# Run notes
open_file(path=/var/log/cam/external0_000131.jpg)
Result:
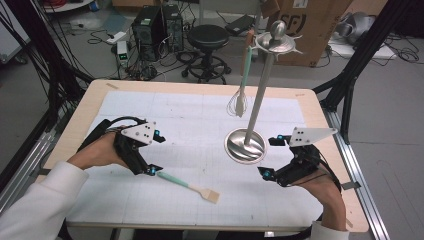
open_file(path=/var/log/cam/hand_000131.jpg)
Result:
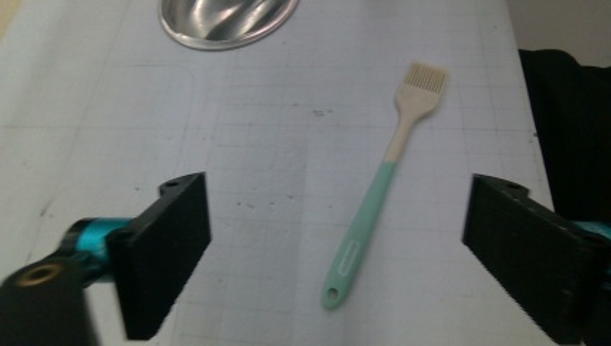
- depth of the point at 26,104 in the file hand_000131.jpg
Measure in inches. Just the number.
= 11.5
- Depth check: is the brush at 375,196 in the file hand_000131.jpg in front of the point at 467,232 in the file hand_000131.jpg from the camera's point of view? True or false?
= false
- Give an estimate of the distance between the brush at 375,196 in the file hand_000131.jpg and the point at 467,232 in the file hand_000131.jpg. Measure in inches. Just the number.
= 4.7
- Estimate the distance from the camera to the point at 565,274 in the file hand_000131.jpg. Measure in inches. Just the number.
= 2.5
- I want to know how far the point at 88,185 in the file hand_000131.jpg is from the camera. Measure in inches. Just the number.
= 9.9
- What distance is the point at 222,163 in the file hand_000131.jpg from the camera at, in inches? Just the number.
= 9.7
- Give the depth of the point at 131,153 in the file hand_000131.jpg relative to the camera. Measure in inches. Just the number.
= 10.2
